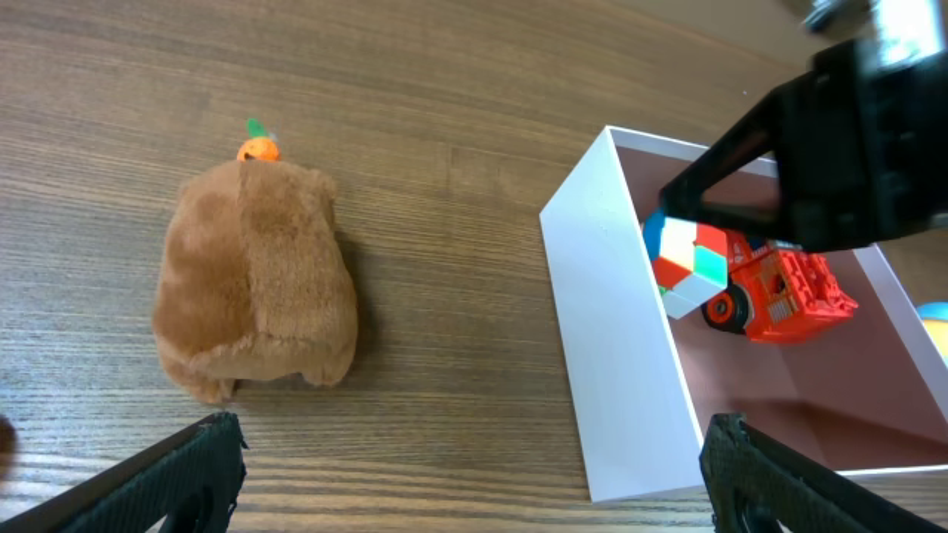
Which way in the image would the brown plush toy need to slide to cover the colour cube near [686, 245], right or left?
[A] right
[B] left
[A] right

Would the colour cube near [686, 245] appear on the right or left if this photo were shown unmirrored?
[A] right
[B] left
[A] right

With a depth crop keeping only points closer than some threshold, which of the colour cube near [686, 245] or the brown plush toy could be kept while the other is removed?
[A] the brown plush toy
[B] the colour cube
[A] the brown plush toy

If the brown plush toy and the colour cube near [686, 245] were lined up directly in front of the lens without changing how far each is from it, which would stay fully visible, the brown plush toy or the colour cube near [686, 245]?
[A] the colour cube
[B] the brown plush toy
[B] the brown plush toy

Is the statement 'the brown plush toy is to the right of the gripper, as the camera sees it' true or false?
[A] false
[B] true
[A] false

